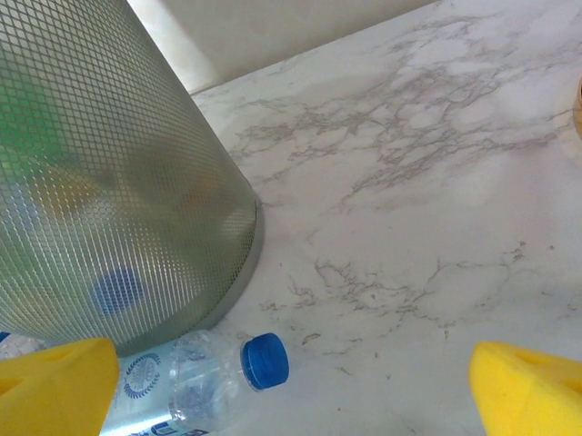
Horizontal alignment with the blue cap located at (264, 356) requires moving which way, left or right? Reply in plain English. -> Compared with the jaws, the blue cap located at (264, 356) is off to the left.
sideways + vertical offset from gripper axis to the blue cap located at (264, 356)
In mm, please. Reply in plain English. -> Aligning the claw with the blue cap located at (264, 356) in the gripper's own frame takes 18 millimeters left and 94 millimeters down.
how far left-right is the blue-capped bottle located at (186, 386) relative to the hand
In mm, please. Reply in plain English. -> I need to move sideways to line up with the blue-capped bottle located at (186, 386), and the move is 65 millimeters left.
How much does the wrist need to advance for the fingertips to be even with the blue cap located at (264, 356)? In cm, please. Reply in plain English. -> Only counting the approach direction, the blue cap located at (264, 356) is forward of the fingertip plane by 9.3 centimeters.
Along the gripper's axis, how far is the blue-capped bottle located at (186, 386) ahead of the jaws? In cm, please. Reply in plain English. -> Projected onto the approach axis, the distance from the fingertips to the blue-capped bottle located at (186, 386) comes to 8.6 centimeters.
